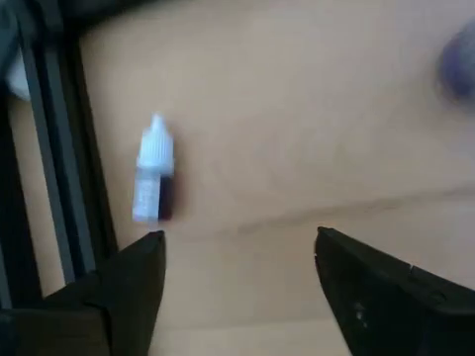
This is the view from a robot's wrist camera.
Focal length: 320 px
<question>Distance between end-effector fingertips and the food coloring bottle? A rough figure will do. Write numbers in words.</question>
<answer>two inches</answer>
